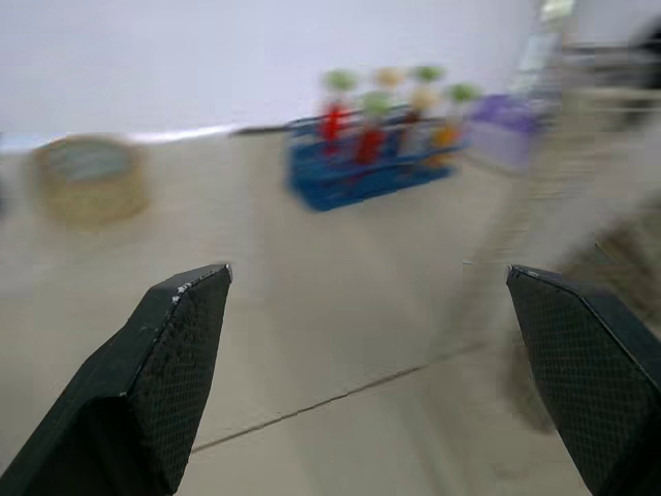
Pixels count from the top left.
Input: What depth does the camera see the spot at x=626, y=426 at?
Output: 6.1cm
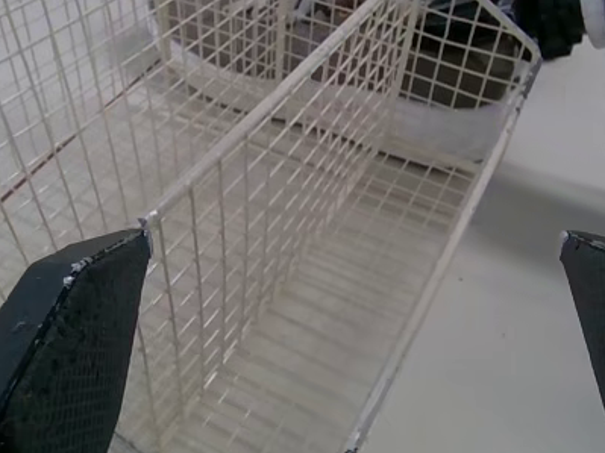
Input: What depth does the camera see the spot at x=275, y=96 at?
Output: 16.4cm
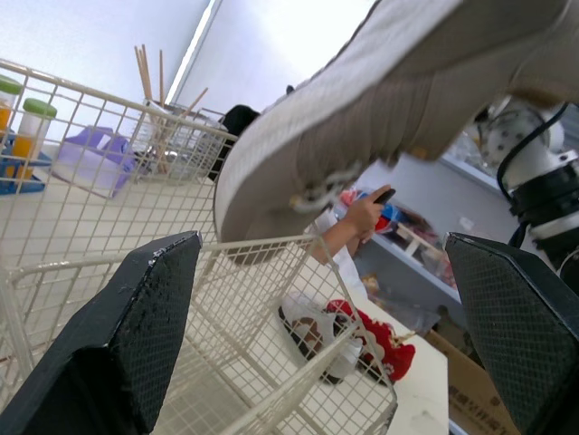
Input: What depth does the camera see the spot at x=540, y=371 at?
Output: 6.4cm
